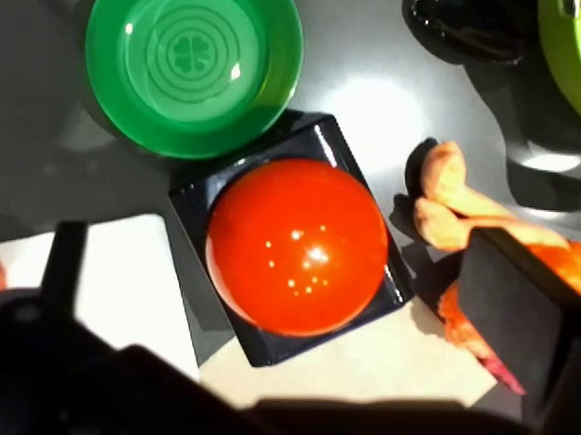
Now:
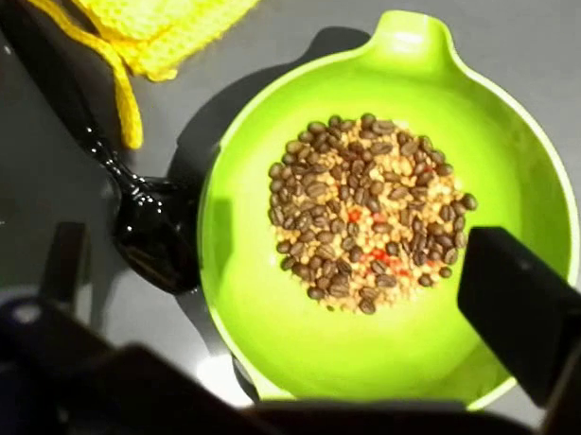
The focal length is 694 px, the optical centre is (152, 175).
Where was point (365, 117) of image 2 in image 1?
out of view
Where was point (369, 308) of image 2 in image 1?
out of view
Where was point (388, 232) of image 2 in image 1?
out of view
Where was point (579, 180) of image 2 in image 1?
out of view
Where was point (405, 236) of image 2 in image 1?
out of view
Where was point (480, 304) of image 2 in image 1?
on the gripper
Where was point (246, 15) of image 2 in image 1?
out of view
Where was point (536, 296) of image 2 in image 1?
on the gripper
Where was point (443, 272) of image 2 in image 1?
out of view
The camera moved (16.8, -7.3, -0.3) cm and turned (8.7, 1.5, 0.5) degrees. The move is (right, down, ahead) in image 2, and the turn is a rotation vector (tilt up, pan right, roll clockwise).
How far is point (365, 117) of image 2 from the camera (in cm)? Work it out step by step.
In image 1: out of view, so can't triangulate
Estimated depth ~ 41.3 cm
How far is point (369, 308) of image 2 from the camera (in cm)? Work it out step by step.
In image 1: out of view, so can't triangulate
Estimated depth ~ 41.8 cm
